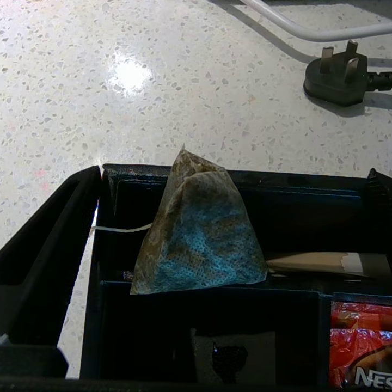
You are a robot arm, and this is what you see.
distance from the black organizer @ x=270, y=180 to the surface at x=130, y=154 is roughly 0.13 m
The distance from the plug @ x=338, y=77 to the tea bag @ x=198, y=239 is 0.18 m.
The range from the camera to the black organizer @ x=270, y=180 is 0.12 m.
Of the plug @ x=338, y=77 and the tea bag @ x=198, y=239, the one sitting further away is the plug.
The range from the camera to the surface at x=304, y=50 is 0.25 m.
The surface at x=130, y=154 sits 0.23 m from the camera.
